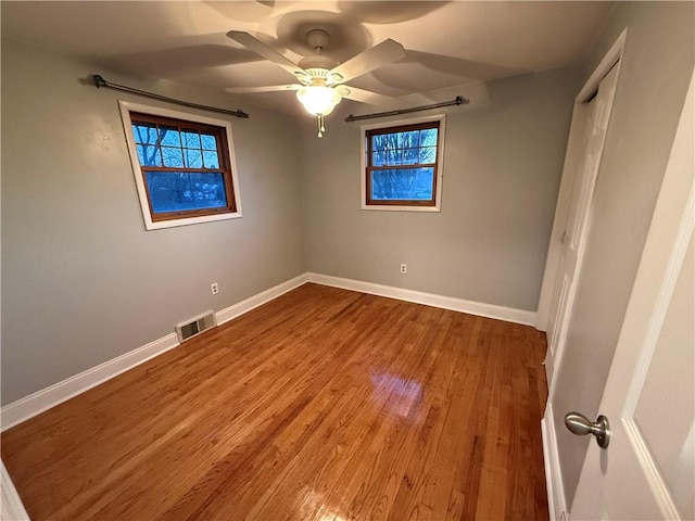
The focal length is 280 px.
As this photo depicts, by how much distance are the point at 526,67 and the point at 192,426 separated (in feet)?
11.6

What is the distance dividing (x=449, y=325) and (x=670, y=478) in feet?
8.31

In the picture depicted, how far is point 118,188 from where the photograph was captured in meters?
2.11

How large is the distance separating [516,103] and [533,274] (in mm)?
1559

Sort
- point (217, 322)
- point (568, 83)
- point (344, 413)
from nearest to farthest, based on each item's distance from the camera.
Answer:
1. point (344, 413)
2. point (568, 83)
3. point (217, 322)

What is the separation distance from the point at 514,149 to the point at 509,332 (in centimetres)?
171

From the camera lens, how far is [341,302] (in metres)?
3.46

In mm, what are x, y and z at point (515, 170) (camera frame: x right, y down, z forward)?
(1539, -822, 2555)

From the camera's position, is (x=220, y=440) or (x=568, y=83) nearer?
(x=220, y=440)

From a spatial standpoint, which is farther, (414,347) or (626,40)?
(414,347)

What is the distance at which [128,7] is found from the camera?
4.52 ft

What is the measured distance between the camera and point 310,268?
413 cm

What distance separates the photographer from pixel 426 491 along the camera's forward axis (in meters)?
1.35

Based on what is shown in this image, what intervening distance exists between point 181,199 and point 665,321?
121 inches

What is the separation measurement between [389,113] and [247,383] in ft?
9.43

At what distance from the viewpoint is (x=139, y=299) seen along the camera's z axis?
2320 mm

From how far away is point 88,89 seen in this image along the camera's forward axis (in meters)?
1.89

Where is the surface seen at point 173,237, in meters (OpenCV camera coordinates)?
(-1.56, -0.21, 2.49)

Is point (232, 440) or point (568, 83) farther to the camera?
point (568, 83)

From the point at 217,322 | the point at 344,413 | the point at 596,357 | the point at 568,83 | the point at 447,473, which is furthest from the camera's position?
the point at 217,322

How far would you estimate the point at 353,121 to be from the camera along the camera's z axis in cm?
317

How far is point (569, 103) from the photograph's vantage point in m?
2.23

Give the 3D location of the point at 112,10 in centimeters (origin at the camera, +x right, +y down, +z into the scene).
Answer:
(-118, -126, 140)
